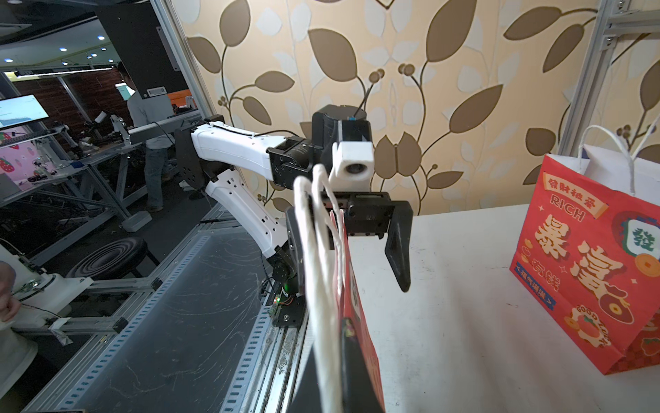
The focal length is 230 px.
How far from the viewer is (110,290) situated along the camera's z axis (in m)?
0.75

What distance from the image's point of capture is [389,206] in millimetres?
269

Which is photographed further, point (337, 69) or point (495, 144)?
point (495, 144)

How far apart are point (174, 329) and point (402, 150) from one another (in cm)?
77.7

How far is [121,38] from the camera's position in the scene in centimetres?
69.1

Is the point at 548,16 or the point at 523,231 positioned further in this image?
the point at 548,16

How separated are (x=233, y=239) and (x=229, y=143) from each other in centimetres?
56.8

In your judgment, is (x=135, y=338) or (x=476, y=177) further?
(x=476, y=177)

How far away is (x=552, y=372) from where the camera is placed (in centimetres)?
36.6

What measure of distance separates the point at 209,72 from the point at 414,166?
67.8 centimetres

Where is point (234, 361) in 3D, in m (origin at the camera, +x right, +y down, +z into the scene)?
(-0.214, 0.314, 0.488)

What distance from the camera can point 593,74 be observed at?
545 mm

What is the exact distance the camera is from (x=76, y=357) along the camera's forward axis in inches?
22.77

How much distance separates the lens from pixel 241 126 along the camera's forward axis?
2.468 feet

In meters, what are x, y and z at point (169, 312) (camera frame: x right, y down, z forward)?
(-0.458, 0.283, 0.636)

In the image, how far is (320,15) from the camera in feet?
1.90

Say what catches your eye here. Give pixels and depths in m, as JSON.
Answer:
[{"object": "bag", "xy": [356, 339], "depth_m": 0.061}]

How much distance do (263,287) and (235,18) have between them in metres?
0.67
